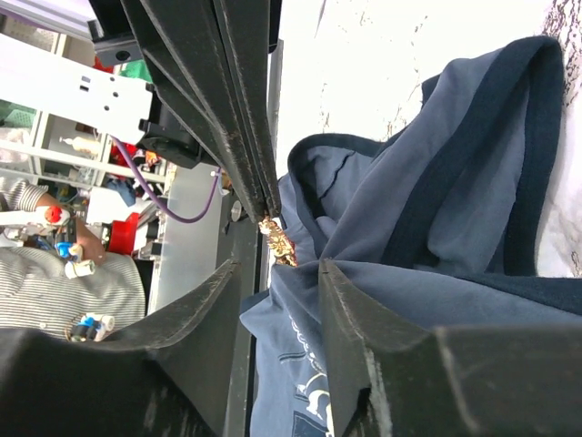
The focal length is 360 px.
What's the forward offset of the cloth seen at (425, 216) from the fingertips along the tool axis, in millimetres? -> About 29 mm.
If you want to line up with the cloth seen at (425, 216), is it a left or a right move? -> Right.
